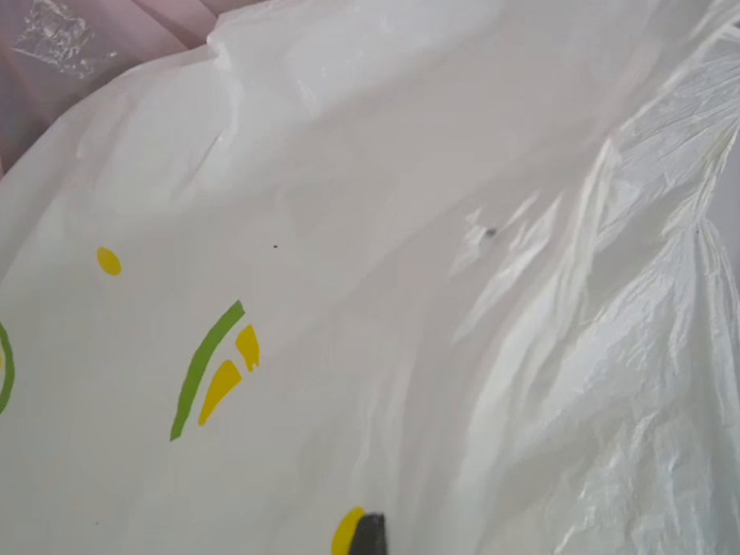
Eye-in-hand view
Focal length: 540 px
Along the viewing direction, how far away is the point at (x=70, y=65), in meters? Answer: 0.233
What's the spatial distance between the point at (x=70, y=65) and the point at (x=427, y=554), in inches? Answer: 9.5
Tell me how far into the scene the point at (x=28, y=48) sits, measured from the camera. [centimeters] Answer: 21.9
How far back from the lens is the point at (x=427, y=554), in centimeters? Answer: 8.7
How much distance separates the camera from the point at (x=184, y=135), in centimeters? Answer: 19.1
